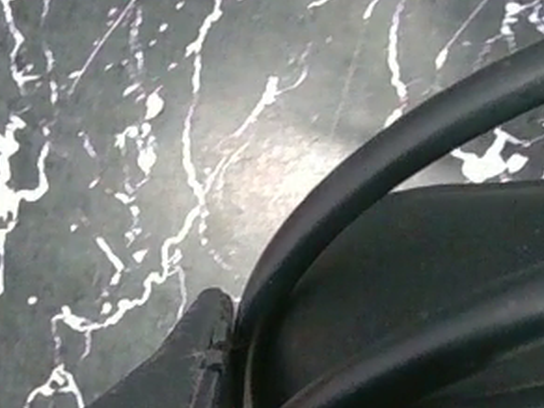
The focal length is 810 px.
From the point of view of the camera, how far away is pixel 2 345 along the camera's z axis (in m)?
0.354

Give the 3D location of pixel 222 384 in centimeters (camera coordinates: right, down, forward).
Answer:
(-0.6, 2.3, 10.4)

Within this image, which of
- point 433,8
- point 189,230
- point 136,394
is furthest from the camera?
point 189,230

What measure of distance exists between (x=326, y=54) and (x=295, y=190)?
0.185 feet

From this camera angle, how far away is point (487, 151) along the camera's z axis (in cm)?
32.6

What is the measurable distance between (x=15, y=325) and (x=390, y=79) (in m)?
0.191

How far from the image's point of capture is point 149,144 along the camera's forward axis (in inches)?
12.70

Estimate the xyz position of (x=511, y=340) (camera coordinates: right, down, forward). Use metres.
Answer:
(0.022, 0.012, 0.072)

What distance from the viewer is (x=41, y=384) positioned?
1.184 ft

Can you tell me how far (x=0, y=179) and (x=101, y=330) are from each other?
0.256 feet

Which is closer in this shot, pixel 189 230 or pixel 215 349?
pixel 215 349

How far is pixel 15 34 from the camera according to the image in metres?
0.307

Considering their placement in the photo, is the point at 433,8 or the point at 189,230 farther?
the point at 189,230

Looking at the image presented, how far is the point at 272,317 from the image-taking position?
10.9 cm

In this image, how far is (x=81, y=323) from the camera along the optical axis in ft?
1.150

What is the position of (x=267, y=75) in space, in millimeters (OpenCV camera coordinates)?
(-2, -49, 313)

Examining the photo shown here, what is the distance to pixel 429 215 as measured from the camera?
0.101 m

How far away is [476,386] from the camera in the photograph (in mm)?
78

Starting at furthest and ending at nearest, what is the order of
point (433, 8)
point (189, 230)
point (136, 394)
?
point (189, 230) > point (433, 8) > point (136, 394)

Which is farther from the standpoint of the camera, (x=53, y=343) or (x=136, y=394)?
(x=53, y=343)

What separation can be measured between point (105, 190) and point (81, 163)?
1.5 centimetres

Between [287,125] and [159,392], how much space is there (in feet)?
0.759

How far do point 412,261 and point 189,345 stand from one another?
0.037 m
